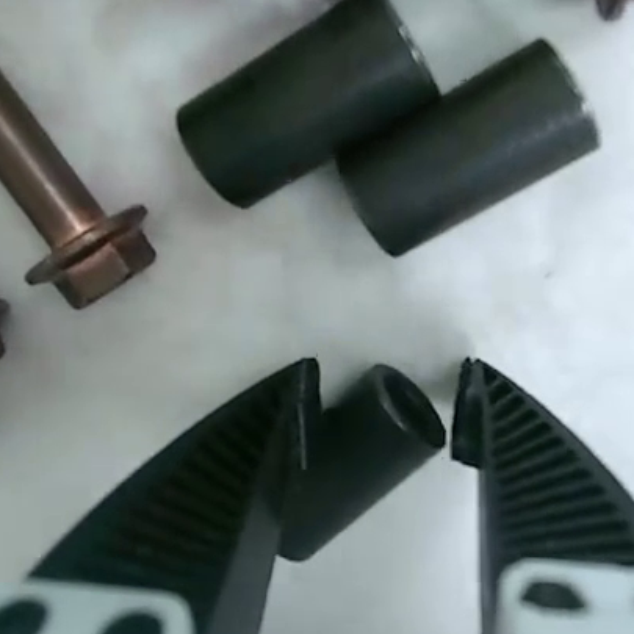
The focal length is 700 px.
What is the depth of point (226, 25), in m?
0.107
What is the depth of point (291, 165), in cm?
10.1
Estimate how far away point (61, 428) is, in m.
0.134
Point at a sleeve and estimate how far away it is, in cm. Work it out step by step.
Pixel: (362, 446)
Edge pixels: (316, 432), (376, 502)
Size in pixels = sqrt((376 - 316)^2 + (502 - 432)^2) = 92 px
Actual size ≈ 1.6 cm
Distance = focal length * actual size / size in pixels = 700 * 1.6 / 92 = 12.2 cm
